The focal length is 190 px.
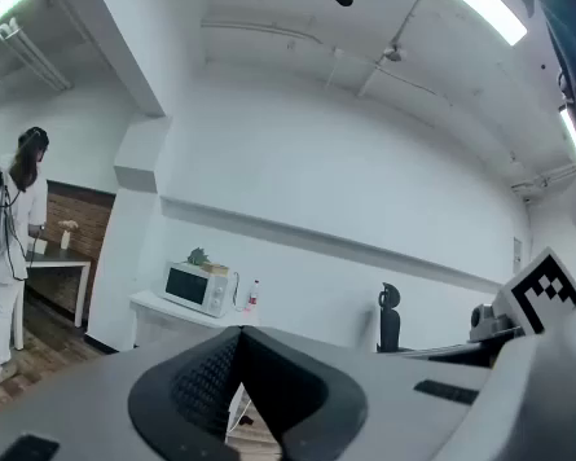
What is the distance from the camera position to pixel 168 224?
4.818ft

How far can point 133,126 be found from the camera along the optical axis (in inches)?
47.12

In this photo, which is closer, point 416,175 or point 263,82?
point 263,82

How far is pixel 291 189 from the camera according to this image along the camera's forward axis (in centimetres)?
157.8

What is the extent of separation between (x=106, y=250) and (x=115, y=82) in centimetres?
209.3

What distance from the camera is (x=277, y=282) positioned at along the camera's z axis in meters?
1.600

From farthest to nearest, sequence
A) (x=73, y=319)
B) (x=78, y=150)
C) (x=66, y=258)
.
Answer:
(x=78, y=150) > (x=73, y=319) > (x=66, y=258)

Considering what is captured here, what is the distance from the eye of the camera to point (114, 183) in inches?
51.18

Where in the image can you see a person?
[16, 245]

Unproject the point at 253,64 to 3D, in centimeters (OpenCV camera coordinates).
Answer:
(-27.4, -177.0, 168.6)

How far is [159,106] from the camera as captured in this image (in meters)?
1.161

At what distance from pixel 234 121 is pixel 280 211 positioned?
924 millimetres

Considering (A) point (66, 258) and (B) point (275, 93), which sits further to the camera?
(B) point (275, 93)

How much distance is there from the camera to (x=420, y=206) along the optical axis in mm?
1839

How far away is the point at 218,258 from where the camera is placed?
152.4cm

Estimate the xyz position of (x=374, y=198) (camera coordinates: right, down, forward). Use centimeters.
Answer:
(77.6, -27.8, 173.2)

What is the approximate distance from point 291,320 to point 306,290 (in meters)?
0.280

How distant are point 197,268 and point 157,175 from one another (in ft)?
2.738
